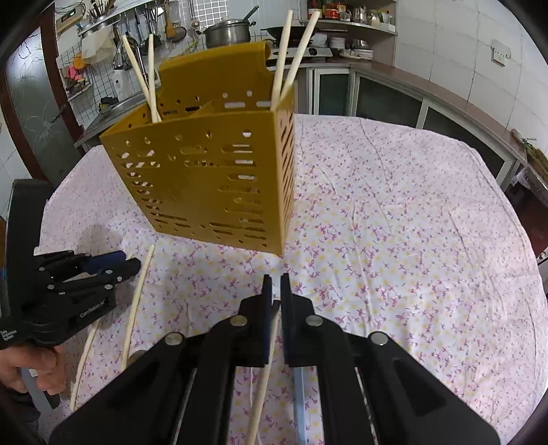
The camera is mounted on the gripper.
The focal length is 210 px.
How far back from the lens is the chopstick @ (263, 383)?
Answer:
approx. 12.4 cm
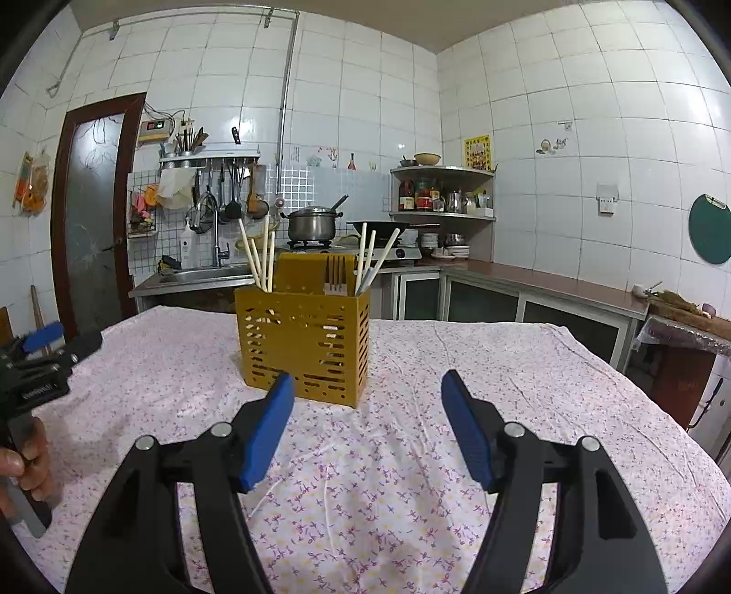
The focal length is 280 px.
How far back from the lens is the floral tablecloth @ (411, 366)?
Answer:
approx. 41.1 cm
